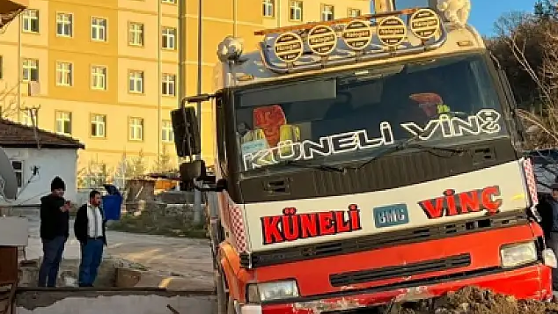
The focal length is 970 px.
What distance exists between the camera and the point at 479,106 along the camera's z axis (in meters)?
7.34

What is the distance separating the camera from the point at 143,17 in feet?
186

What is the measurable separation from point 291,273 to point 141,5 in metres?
51.4

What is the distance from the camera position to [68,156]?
145 ft

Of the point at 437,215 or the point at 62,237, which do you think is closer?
the point at 437,215

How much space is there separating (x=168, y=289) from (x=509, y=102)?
28.8 feet

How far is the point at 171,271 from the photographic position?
21.0 m

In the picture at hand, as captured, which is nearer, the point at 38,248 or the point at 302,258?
the point at 302,258

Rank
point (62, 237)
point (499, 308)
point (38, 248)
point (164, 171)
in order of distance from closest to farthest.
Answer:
point (499, 308)
point (62, 237)
point (38, 248)
point (164, 171)

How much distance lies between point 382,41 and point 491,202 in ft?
4.95

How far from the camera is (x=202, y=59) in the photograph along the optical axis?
5845cm

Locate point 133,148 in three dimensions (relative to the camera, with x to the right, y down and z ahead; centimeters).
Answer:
(-839, -50, 5606)

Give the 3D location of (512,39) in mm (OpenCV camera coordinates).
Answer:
(9082, -4580, 37808)

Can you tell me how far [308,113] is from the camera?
24.0ft

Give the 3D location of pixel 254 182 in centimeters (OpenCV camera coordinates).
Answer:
(-18, 19, 716)

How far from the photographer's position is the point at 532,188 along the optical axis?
720 centimetres

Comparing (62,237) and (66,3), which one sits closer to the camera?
(62,237)

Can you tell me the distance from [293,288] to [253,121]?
4.41 ft

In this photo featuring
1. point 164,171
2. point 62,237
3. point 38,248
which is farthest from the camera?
point 164,171

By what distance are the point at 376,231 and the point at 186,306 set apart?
8366mm

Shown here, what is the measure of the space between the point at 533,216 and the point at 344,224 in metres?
1.45

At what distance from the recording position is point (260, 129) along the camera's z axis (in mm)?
7325

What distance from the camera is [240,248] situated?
23.4ft
